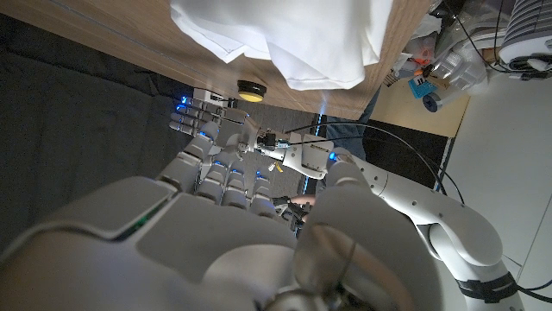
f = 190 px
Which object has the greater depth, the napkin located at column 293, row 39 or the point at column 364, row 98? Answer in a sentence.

The point at column 364, row 98 sits farther back.

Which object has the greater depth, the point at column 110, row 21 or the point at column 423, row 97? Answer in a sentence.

The point at column 423, row 97 sits farther back.

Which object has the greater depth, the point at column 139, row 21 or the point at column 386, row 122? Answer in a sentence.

The point at column 386, row 122 sits farther back.

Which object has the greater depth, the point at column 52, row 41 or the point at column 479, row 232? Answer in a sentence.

The point at column 52, row 41 sits farther back.

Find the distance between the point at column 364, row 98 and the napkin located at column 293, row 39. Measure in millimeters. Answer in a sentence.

It comes to 305 mm.

